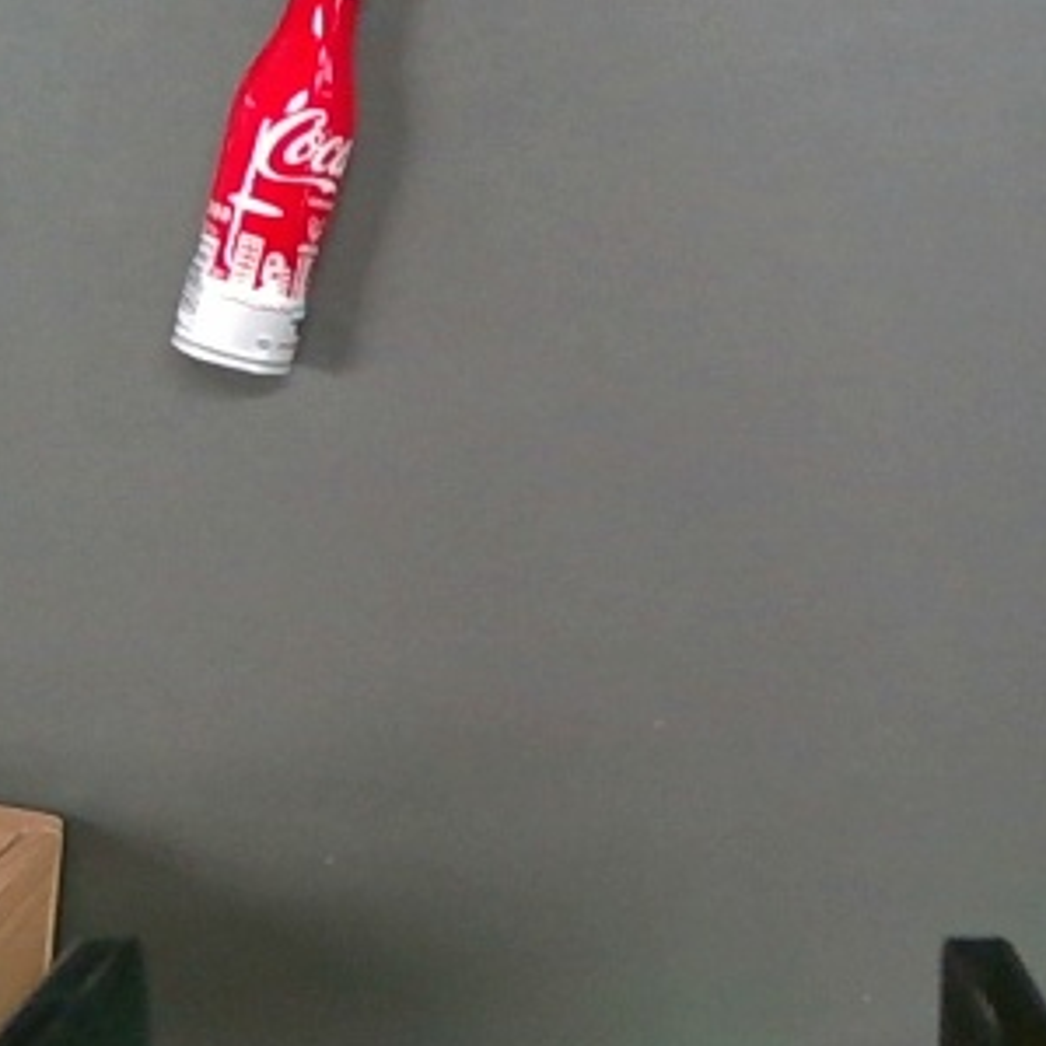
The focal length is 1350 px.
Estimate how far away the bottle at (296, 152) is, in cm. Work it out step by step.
Real size ≈ 5.0 cm
Edges: (226, 132), (344, 166)
Size in the image = √((344 − 226)² + (166 − 132)²) = 123 px
Distance from the camera = focal length × real size / size in the image = 1350 × 5.0 / 123 = 54.9 cm
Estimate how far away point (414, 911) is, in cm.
67.0
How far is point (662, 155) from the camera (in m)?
0.60
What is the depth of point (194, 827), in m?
0.66
